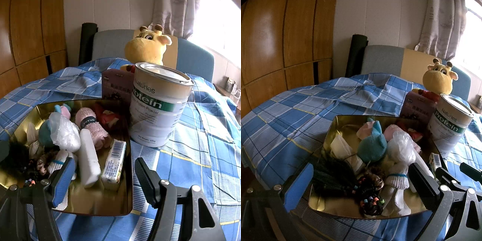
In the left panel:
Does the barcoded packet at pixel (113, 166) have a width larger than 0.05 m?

no

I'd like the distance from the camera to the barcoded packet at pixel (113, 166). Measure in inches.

The camera is 6.3 in from the barcoded packet at pixel (113, 166).

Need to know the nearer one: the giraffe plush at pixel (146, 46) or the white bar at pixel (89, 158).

The white bar, by the look of it.

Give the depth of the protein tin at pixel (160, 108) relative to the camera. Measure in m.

I'd estimate 0.182 m.

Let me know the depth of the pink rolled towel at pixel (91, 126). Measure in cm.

23.7 cm from the camera.

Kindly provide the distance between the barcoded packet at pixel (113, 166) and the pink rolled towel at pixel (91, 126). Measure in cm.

It comes to 10.5 cm.

